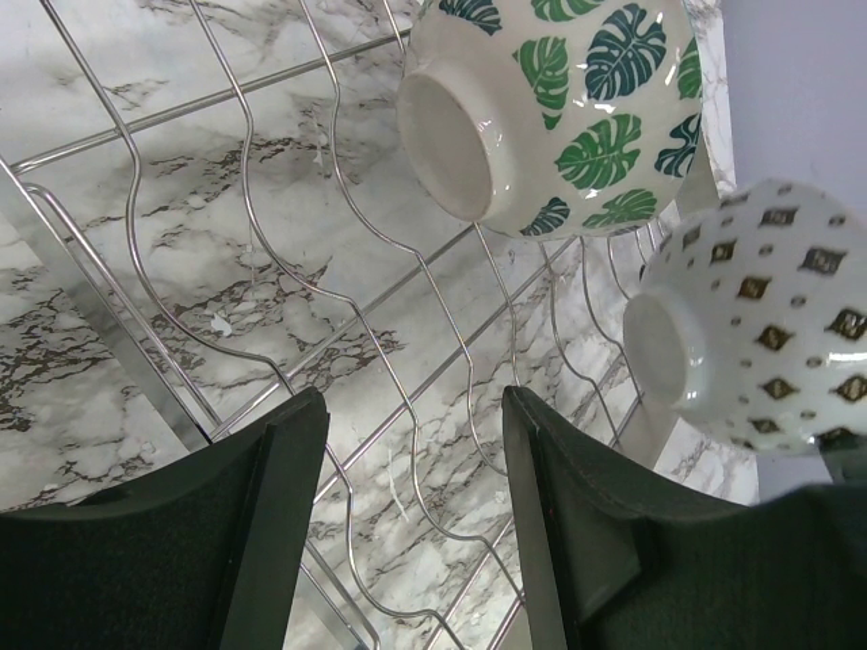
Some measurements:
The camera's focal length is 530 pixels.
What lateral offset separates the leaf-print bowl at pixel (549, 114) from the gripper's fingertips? Compared with the fingertips, the leaf-print bowl at pixel (549, 114) sits off to the side by 3.9 cm right.
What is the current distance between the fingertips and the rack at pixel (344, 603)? The Euclidean distance from the gripper fingertips to the rack is 14.1 cm.
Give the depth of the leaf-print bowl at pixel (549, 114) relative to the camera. The camera sees the leaf-print bowl at pixel (549, 114) at a depth of 15.1 cm.
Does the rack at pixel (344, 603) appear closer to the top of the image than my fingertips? No.
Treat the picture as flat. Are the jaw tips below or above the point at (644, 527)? In the picture, the jaw tips are above the point at (644, 527).
